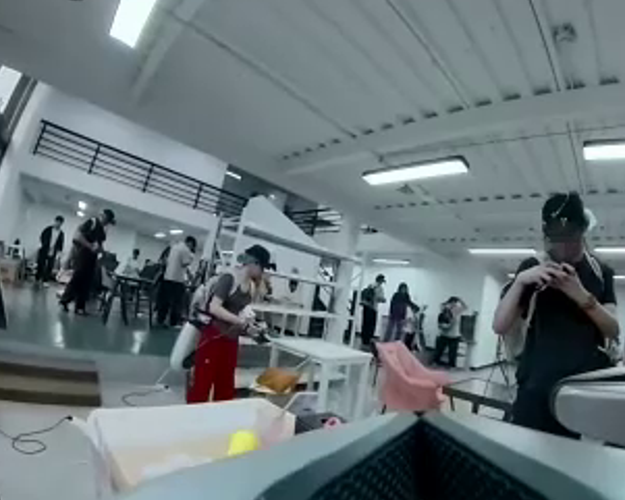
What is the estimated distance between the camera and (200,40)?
7.300 feet

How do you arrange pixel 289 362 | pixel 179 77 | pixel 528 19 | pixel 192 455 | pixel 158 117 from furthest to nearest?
pixel 289 362
pixel 158 117
pixel 179 77
pixel 528 19
pixel 192 455

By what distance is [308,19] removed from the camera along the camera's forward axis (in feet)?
5.956

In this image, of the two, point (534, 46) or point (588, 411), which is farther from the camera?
point (534, 46)

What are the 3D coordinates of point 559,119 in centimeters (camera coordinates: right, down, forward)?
(163.8, -95.8, 163.6)

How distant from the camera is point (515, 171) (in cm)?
287.0

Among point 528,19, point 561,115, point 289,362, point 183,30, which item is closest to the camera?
point 528,19

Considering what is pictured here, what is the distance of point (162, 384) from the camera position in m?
3.143

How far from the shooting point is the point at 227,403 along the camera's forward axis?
3.534 feet

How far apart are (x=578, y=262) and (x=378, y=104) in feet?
6.882

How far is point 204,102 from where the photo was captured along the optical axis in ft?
10.233

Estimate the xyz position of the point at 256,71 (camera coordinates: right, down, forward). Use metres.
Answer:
(-0.503, -1.415, 2.420)

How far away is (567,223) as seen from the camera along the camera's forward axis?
0.917 meters

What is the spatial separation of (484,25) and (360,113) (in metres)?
1.389

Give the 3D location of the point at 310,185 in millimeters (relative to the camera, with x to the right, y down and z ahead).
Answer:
(-46, -904, 4459)

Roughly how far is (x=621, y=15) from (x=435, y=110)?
1.565 m

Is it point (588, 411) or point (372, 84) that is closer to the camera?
point (588, 411)

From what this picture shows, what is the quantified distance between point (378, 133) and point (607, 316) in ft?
8.292

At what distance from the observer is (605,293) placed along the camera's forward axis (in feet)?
2.902

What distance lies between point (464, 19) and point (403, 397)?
2867mm

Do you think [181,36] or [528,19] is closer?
[528,19]

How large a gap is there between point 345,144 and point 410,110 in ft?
2.893

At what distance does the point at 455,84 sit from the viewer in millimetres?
1972
